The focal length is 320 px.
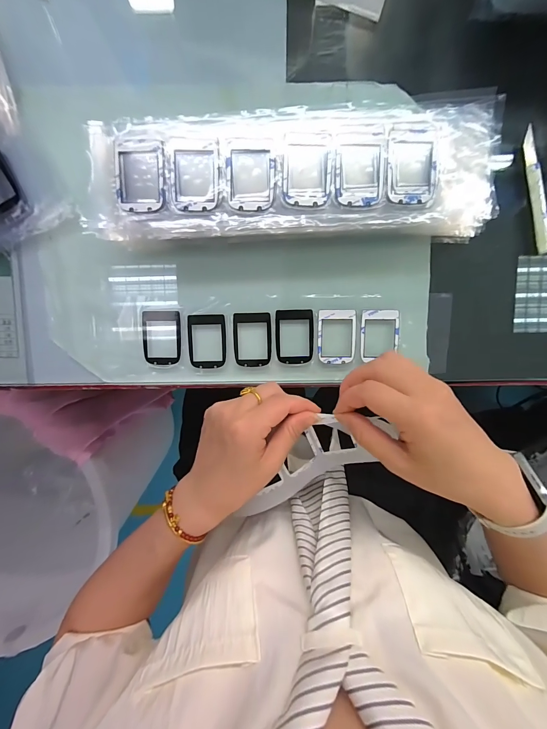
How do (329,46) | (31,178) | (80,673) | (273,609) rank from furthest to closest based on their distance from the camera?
(329,46) > (31,178) > (80,673) > (273,609)

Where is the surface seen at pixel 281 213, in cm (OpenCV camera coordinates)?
(0.6, -11.6, 24.2)

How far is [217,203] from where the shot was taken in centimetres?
24.1

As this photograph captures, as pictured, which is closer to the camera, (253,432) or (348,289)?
(253,432)

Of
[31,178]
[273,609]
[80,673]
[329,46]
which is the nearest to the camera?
[273,609]

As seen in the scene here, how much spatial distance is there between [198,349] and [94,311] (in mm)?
104

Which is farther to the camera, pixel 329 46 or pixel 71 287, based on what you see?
pixel 329 46

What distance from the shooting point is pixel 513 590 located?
0.997 ft

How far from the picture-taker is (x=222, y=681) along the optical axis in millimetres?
189

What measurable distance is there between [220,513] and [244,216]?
23.2 cm

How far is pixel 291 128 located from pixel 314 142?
2.0 centimetres

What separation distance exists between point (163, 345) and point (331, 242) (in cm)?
18.4

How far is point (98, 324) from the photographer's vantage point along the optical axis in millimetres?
304

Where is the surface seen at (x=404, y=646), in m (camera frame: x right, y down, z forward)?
(0.081, 0.174, 0.196)

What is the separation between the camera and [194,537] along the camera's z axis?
10.21 inches

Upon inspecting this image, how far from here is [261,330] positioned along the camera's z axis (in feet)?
0.993

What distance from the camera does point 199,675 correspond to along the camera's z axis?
0.192 m

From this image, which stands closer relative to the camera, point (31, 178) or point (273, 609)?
point (273, 609)

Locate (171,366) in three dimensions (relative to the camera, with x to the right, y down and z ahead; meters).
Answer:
(-0.099, 0.002, 0.307)

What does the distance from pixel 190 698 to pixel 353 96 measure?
1.517ft

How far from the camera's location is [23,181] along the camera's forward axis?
282 millimetres

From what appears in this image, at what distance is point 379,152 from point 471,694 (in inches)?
13.91

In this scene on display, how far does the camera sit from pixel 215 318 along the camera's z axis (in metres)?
0.301
